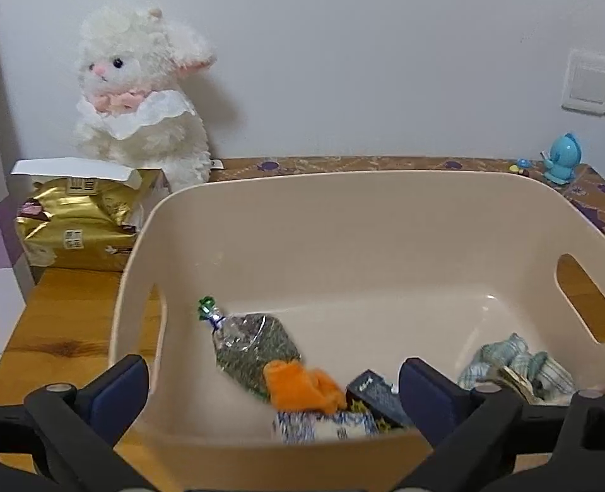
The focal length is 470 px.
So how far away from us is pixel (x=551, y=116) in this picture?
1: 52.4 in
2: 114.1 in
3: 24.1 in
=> 3
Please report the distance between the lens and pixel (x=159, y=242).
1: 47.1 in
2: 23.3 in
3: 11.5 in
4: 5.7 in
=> 3
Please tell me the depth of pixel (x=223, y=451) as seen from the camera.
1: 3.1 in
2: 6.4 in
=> 2
